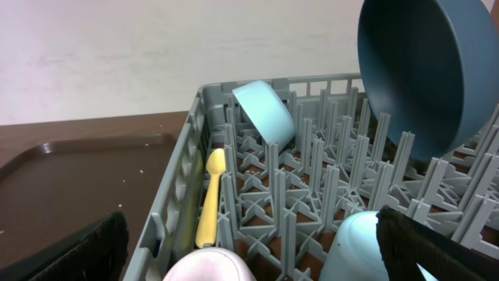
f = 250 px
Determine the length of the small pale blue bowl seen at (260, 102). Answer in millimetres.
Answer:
106 mm
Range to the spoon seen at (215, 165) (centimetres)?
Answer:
36.7 cm
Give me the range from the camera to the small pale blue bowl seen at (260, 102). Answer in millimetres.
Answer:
348 mm
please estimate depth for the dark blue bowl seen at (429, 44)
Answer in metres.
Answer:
0.297 m
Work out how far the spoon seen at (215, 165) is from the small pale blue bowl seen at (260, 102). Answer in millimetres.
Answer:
110 mm
